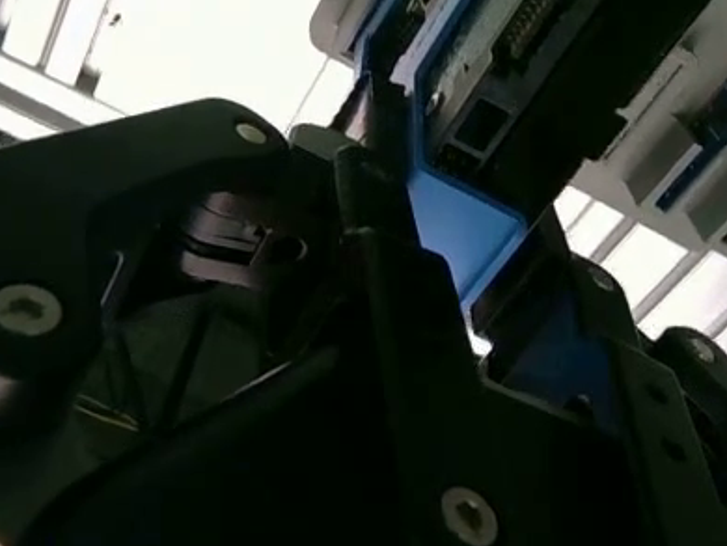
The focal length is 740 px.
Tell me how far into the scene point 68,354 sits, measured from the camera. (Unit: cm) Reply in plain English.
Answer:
7 cm.
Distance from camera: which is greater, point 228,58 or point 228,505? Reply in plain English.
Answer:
Looks like point 228,58.
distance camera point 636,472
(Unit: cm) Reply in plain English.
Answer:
Around 8 cm.
